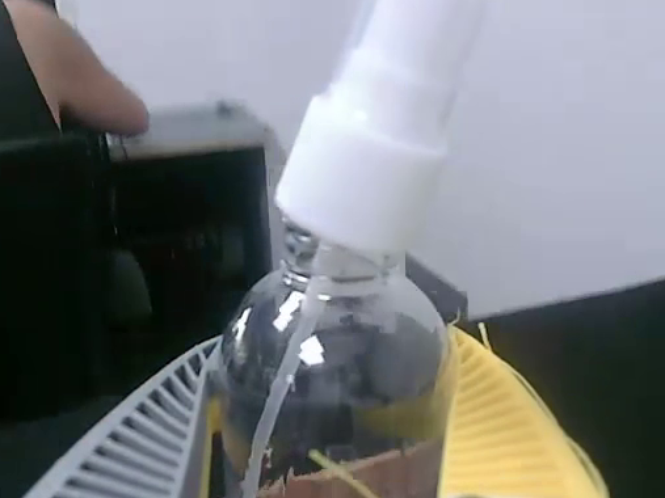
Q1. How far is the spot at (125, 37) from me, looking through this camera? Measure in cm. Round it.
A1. 165

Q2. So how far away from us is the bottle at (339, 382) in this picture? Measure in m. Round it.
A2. 0.10

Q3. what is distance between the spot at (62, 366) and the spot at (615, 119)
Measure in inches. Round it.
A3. 32

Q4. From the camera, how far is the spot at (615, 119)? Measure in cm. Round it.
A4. 90

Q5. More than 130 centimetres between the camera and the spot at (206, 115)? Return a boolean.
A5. True

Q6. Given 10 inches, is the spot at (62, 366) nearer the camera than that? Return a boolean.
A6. False

